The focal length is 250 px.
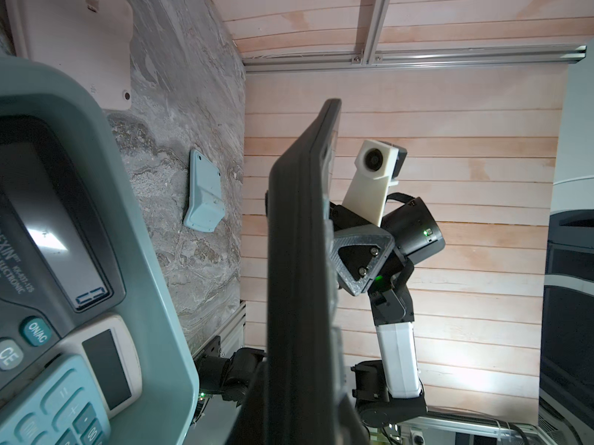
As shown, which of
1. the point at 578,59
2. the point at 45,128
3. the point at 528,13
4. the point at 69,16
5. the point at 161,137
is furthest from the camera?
the point at 578,59

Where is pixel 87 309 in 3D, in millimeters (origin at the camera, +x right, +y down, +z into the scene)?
(-138, 53, 161)

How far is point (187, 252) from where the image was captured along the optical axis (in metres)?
0.484

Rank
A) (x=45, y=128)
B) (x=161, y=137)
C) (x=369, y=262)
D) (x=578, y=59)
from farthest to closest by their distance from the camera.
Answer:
(x=578, y=59)
(x=161, y=137)
(x=369, y=262)
(x=45, y=128)

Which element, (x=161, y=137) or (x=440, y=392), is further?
(x=440, y=392)

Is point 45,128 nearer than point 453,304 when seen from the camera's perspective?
Yes

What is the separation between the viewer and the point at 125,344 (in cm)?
21.1

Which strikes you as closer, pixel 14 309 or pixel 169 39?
pixel 14 309

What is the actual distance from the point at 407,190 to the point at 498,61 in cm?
40.7

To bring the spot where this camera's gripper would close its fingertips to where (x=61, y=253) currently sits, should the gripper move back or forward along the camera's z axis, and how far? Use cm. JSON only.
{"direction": "forward", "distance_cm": 5.0}

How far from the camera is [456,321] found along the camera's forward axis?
30.91 inches

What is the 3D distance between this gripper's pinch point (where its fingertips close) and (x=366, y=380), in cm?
46.9

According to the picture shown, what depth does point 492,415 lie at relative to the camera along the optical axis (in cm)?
78.8

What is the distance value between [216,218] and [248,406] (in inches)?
20.48

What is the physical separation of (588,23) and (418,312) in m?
0.816

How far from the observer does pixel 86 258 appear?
0.156 m

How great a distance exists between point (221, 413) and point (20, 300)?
0.472 feet

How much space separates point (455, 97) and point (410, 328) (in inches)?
27.18

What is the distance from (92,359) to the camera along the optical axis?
0.625ft

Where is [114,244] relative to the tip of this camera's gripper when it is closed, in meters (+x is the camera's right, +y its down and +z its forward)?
(-0.123, -0.038, 0.074)

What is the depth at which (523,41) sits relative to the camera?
68.5cm

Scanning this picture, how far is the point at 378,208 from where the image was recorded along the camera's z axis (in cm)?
25.2

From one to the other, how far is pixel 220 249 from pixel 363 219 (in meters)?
0.461

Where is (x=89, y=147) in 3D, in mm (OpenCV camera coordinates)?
(-116, -40, 140)

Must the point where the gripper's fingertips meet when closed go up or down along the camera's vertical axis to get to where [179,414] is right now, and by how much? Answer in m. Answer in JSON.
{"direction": "down", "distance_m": 0.124}

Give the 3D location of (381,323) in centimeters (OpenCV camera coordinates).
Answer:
(12.6, 14.3, 37.2)

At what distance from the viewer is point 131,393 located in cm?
23.7
